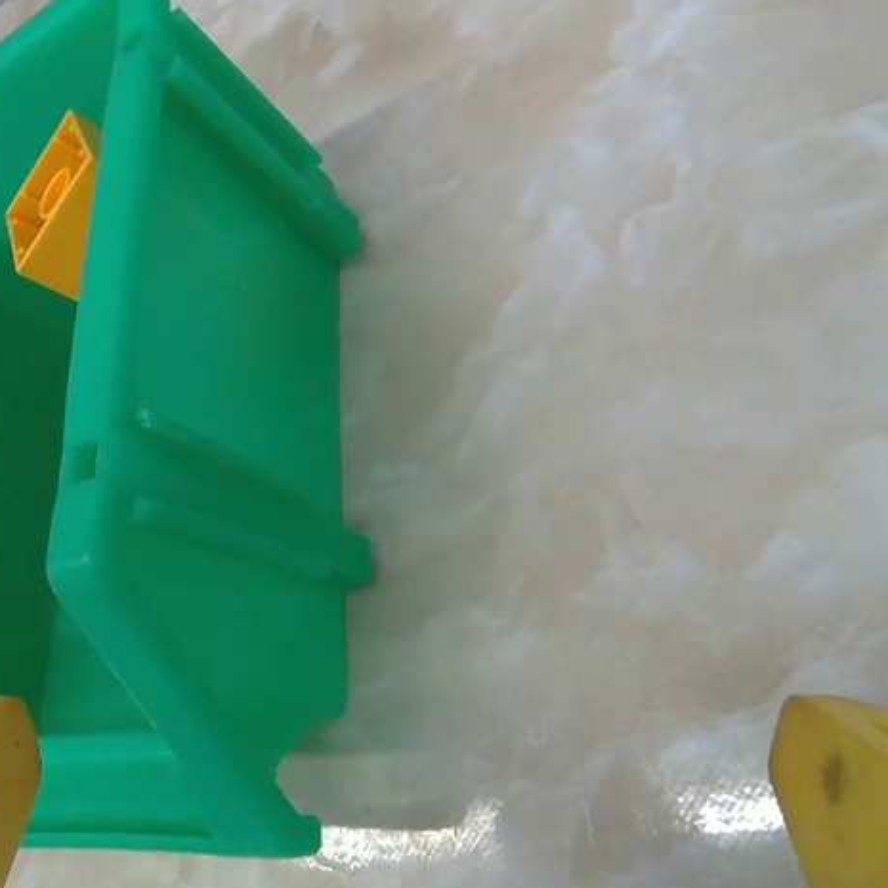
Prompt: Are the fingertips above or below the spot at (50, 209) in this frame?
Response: below

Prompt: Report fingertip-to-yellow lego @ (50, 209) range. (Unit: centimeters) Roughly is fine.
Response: 15 centimeters

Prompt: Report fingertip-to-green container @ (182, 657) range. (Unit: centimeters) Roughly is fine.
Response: 4 centimeters

